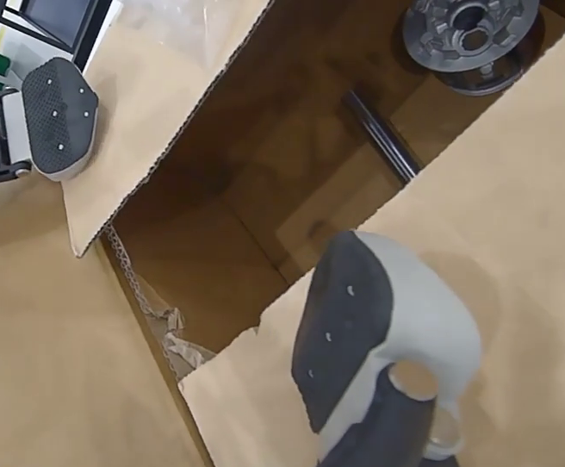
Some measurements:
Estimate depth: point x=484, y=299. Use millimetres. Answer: approx. 116 mm
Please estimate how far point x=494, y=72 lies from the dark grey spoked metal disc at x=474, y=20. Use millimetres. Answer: approx. 28 mm
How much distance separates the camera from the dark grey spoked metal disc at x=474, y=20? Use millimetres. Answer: approx. 226 mm
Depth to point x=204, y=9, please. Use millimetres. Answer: approx. 164 mm
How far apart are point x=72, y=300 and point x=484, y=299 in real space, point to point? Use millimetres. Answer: approx. 165 mm
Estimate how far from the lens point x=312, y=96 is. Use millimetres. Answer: approx. 322 mm
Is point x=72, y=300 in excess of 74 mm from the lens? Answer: yes
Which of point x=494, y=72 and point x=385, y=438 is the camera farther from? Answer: point x=494, y=72
